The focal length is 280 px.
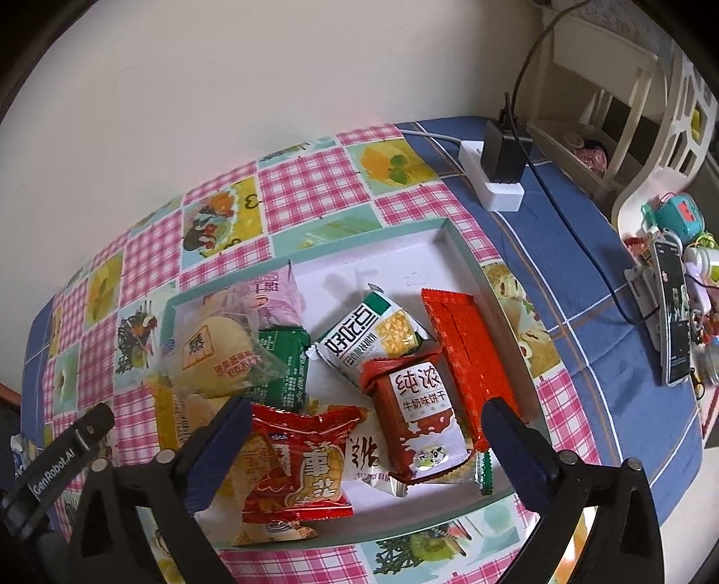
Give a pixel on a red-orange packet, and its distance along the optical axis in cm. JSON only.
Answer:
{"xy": [297, 472], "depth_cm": 12.1}

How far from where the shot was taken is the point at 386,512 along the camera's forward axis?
16.1 cm

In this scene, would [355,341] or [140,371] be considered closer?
[355,341]

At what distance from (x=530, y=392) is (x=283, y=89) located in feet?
1.455

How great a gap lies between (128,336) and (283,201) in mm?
264

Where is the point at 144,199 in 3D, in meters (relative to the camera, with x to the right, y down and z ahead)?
(-0.354, -0.188, 0.312)

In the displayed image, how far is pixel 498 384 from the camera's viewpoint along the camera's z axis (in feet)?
0.576

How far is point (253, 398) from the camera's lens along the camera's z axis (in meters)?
0.173

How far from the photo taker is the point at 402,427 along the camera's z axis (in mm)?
140

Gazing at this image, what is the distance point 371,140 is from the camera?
0.342 meters

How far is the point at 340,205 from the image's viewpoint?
0.295 meters

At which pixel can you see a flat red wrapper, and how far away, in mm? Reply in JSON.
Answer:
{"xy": [468, 351], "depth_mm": 182}

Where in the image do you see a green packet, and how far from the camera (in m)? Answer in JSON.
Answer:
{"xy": [288, 360], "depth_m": 0.190}

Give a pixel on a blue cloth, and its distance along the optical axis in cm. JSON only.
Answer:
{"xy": [562, 252], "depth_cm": 24.3}

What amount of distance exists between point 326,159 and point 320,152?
0.067ft

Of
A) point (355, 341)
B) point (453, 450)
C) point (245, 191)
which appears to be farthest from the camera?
point (245, 191)

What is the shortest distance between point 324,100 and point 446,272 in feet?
1.012

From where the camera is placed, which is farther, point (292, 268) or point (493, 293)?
point (292, 268)

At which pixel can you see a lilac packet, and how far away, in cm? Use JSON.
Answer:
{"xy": [270, 297], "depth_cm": 20.6}

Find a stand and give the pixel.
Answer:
(642, 305)

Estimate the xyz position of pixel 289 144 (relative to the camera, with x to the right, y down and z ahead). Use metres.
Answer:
(-0.113, -0.258, 0.349)

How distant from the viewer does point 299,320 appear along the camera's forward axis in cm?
21.0

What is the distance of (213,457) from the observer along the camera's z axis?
71 millimetres
